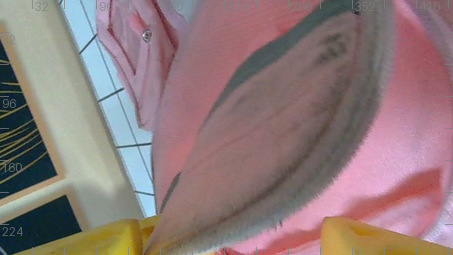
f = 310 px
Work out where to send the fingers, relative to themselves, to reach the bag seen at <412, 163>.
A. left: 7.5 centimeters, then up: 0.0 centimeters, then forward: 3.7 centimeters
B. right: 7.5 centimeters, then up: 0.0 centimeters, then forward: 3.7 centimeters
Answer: B.
